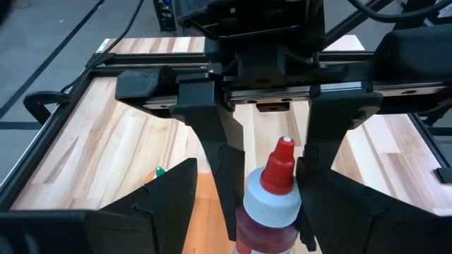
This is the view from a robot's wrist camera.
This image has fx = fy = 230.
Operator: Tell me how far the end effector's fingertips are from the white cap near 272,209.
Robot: 21 mm
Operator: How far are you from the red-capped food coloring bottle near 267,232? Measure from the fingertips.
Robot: 30 mm
